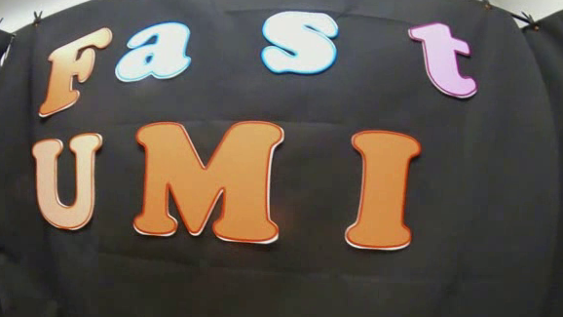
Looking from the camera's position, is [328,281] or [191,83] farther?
[191,83]

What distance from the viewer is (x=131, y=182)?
0.77 meters

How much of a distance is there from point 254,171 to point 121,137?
0.40 m

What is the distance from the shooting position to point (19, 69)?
2.953 feet

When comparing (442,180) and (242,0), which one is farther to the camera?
(242,0)

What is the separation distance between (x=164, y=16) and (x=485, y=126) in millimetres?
986

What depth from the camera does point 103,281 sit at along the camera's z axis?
73.4cm

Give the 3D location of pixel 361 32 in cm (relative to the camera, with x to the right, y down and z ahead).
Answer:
(22.3, -41.2, 79.5)

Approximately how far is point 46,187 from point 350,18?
3.583 feet

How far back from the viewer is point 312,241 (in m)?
0.70

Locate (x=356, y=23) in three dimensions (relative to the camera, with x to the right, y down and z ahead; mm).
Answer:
(211, -447, 801)

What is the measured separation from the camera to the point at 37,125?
853 millimetres

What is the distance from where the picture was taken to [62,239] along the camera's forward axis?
2.552ft

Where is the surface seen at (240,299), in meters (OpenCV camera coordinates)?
(-0.100, 0.387, 0.686)

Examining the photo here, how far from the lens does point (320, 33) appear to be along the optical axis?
2.615 feet

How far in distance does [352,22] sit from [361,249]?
69.1 centimetres

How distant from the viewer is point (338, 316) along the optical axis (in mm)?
657

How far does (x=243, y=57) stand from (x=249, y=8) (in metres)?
0.21

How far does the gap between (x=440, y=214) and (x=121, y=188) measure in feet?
2.73

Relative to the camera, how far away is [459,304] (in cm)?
63.6
